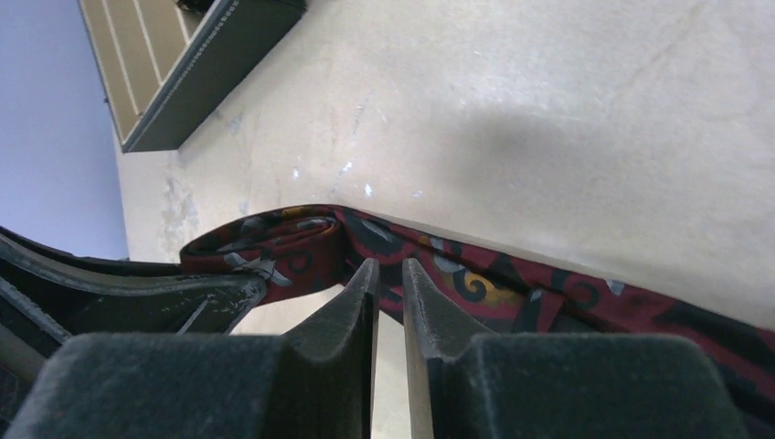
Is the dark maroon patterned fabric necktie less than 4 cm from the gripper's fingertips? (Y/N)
N

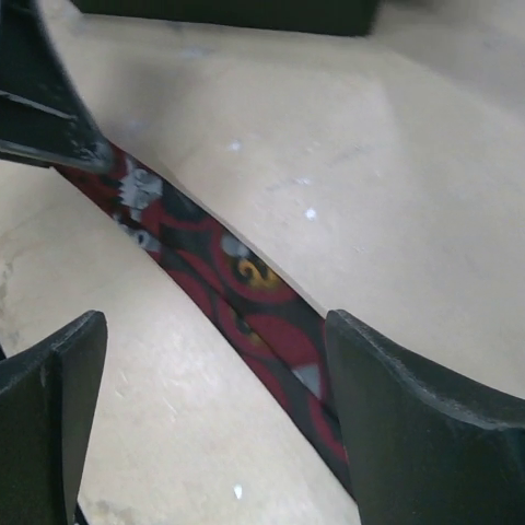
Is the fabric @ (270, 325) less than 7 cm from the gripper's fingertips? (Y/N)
N

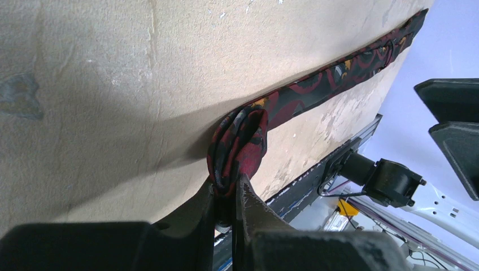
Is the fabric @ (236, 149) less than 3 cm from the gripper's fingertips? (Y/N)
Y

